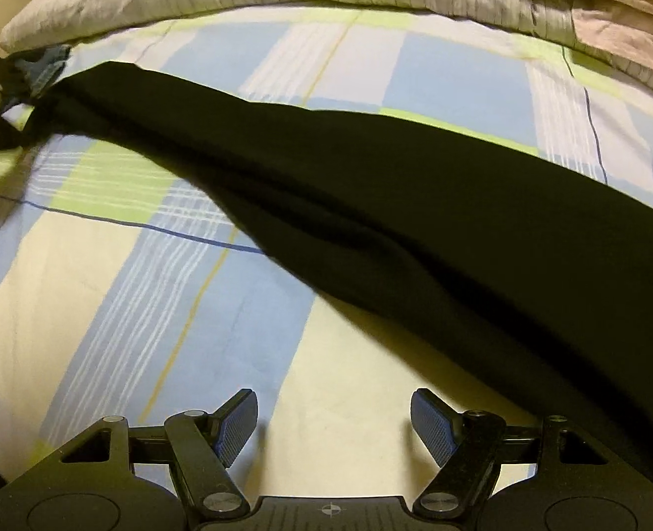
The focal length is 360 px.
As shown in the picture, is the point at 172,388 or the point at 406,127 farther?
the point at 406,127

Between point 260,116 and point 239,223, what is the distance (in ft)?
0.34

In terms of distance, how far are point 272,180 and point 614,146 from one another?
12.76 inches

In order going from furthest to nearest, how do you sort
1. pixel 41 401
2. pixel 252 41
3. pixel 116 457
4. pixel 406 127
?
pixel 252 41 > pixel 406 127 > pixel 41 401 > pixel 116 457

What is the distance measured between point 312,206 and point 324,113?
4.08 inches

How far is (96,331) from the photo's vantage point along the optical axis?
197 millimetres

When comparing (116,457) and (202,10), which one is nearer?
(116,457)

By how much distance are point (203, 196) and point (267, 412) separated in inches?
6.18

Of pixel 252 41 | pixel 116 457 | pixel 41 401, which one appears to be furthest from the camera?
pixel 252 41

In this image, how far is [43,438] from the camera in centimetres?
16.2

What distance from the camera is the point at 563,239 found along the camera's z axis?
20.6cm

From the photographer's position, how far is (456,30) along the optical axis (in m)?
0.37

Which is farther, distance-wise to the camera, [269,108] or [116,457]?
[269,108]

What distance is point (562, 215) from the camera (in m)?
0.22

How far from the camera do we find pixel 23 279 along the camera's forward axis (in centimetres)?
22.5

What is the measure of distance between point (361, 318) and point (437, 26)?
16.03 inches

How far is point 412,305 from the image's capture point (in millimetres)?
187

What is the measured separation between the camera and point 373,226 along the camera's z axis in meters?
0.21

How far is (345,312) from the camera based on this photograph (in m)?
0.20

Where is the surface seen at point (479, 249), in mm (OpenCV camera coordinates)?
(90, -11, 201)

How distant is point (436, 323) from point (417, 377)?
0.097 feet

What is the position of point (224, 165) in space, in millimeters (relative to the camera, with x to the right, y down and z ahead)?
(-73, -73, 250)

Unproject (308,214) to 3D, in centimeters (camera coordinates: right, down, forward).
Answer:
(-1.1, -3.1, 22.0)
